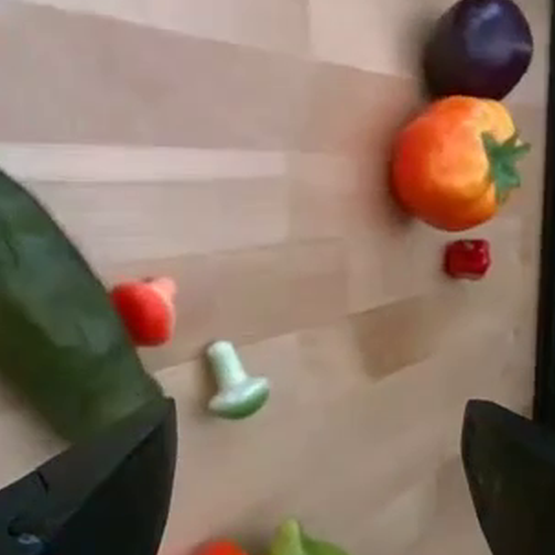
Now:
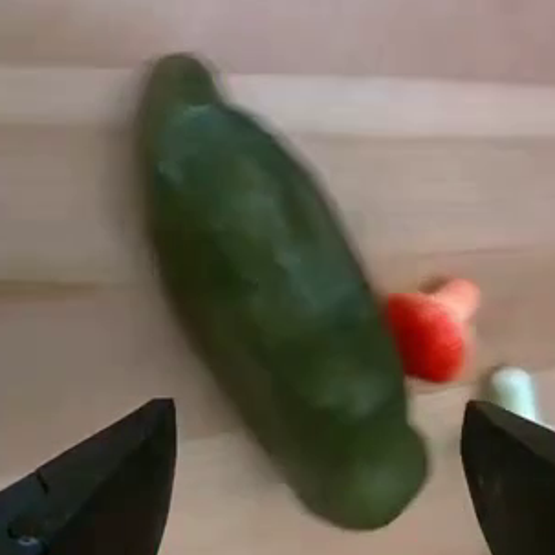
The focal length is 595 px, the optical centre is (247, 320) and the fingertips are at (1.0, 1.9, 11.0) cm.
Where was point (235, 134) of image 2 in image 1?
out of view
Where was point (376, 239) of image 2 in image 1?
[95, 252]
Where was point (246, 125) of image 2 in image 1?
out of view
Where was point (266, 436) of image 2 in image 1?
[40, 401]
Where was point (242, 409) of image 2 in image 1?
[18, 383]
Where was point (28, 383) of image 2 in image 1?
out of view
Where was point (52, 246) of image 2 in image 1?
out of view
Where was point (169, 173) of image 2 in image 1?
out of view
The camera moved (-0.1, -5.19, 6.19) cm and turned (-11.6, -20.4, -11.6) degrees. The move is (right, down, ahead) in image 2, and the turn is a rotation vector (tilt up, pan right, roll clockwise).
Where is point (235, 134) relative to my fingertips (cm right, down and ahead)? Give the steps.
In image 1: out of view, so can't triangulate
Estimated depth: about 11.4 cm
Right of the camera = (x - centre x) * depth / focal length = (235 - 247) * 11.4 / 595 = -0.2 cm
Down from the camera = (y - centre y) * depth / focal length = (134 - 320) * 11.4 / 595 = -3.6 cm
From the fingertips = (right, down, depth) - fingertips = (-0.2, -3.6, 11.4) - (1.0, 1.9, 11.0) = (-1.2, -5.5, 0.4) cm
Between the fingers? no
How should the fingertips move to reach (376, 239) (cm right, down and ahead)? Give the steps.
In image 1: (95, 252)
Lens distortion: small
With the camera's turn undone = (95, 252) rotated by (11.6, 20.4, 11.6) degrees = (337, 119)
Disparity in y = 119 - 239 = -120 px
Pixels from centre = 119 - 320 = -201 px
Depth = (focal length * move down - pixels from centre * move ahead) / disparity = (595 * (-5.19) - (-201) * 6.19) / (-120) = (-3088.05 - (-1244.19)) / (-120) = -1843.86 / (-120) = 15.4 cm
Right of the camera = (x - centre x) * depth / focal length = (376 - 247) * 15.4 / 595 = 3.3 cm
Down from the camera = (y - centre y) * depth / focal length = (239 - 320) * 15.4 / 595 = -2.1 cm
From the fingertips = (right, down, depth) - fingertips = (3.3, -2.1, 15.4) - (1.0, 1.9, 11.0) = (2.3, -4.0, 4.4) cm
Between the fingers? no
